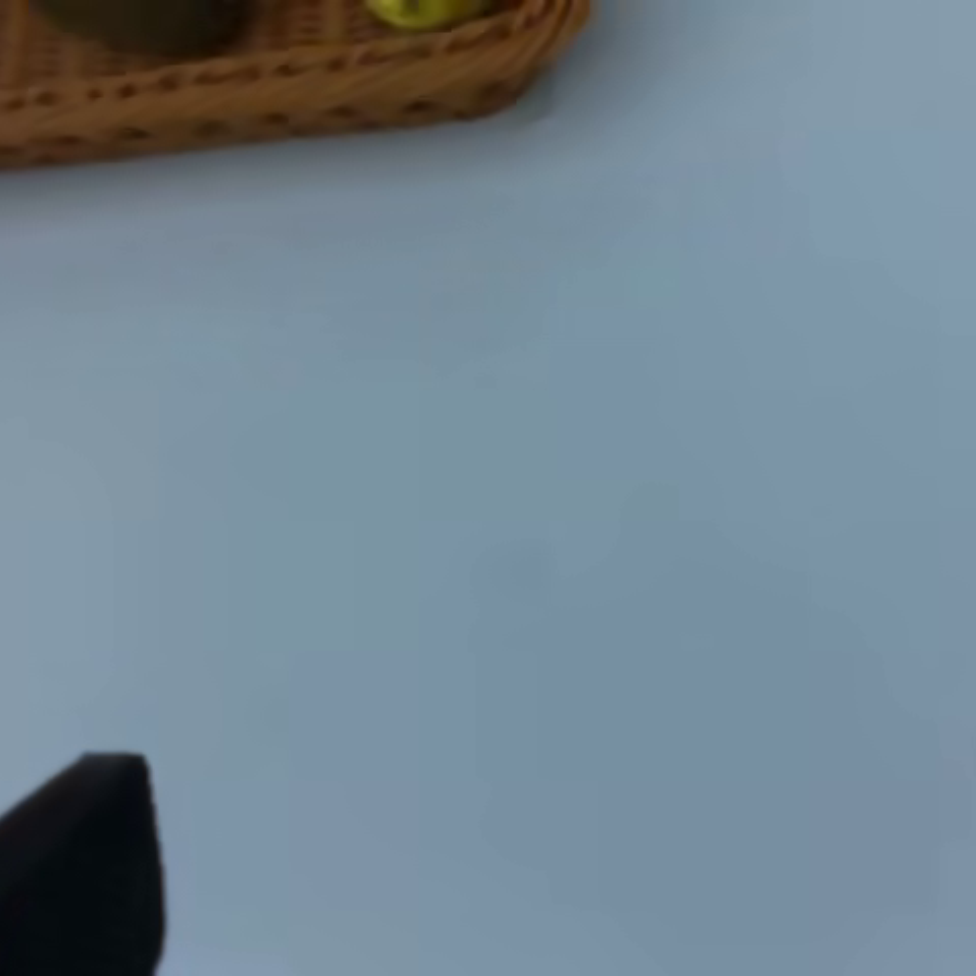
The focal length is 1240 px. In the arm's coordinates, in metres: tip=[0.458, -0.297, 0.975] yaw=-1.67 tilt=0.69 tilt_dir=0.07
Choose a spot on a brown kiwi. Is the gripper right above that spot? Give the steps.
Brown kiwi: at (167, 35)
Where the gripper would land: (652, 827)
Gap right in the image ≈ -0.147 m
Gap up in the image ≈ 0.248 m
Image right, in the arm's axes = (cos(yaw), sin(yaw)) = (cos(-1.67), sin(-1.67)) = (-0.099, -0.995)
Image up, in the arm's axes = (-sin(yaw), cos(yaw)) = (0.995, -0.099)
Move = gap right * image right + gap up * image up = -0.147 * (-0.099, -0.995) + 0.248 * (0.995, -0.099) = (0.261, 0.122) m
New position = tip + move = (0.458, -0.297) + (0.261, 0.122) = (0.719, -0.175) m
Distance to move = sqrt(0.261^2 + 0.122^2) = 0.288 m
Lined up (within 0.02 m)? 0.288 >= 0.02, so no
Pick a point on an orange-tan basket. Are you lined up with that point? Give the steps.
Orange-tan basket: at (326, 80)
Where the gripper would land: (652, 827)
Gap right in the image ≈ -0.085 m
Gap up in the image ≈ 0.207 m
Image right, in the arm's axes = (cos(yaw), sin(yaw)) = (cos(-1.67), sin(-1.67)) = (-0.099, -0.995)
Image up, in the arm's axes = (-sin(yaw), cos(yaw)) = (0.995, -0.099)
Move = gap right * image right + gap up * image up = -0.085 * (-0.099, -0.995) + 0.207 * (0.995, -0.099) = (0.214, 0.064) m
New position = tip + move = (0.458, -0.297) + (0.214, 0.064) = (0.672, -0.233) m
Distance to move = sqrt(0.214^2 + 0.064^2) = 0.223 m
Lined up (within 0.02 m)? 0.223 >= 0.02, so no
